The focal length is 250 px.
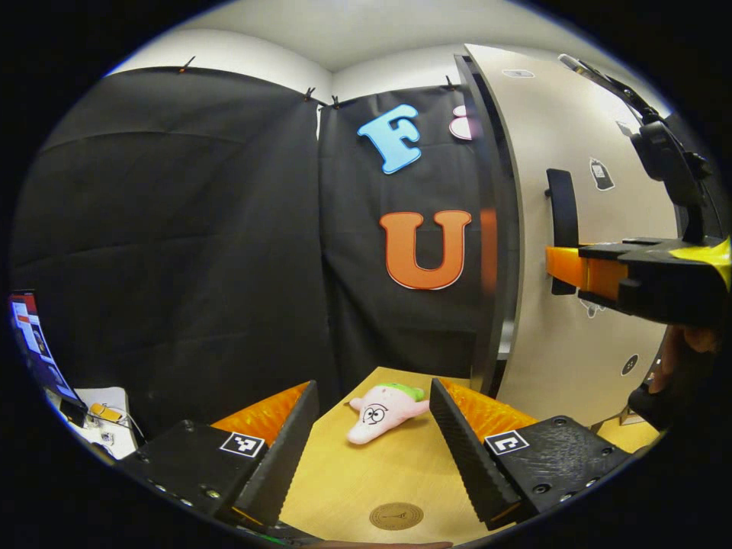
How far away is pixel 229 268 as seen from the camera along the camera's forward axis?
0.637m

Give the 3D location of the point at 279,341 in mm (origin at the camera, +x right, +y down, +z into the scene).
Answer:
(-300, 259, 774)

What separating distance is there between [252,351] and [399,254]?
2.042ft

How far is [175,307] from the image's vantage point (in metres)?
0.511

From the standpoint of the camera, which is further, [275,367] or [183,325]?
[275,367]

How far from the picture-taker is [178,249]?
0.512 m

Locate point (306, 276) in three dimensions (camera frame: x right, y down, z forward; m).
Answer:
(-0.212, 0.008, 0.856)

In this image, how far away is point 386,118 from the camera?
77.5cm

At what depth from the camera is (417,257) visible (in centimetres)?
81.1

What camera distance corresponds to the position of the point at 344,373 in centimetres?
101.5

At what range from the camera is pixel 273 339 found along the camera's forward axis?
0.757 metres

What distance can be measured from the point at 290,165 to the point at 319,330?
0.707 m

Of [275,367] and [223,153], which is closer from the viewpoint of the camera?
[223,153]

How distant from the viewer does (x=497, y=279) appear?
0.267 m

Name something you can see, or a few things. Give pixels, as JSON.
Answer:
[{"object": "wooden table", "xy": [366, 480]}, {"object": "handle", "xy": [562, 217]}]

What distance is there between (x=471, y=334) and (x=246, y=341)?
749 mm

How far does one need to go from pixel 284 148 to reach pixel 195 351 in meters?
0.802

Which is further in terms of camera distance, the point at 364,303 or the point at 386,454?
the point at 364,303
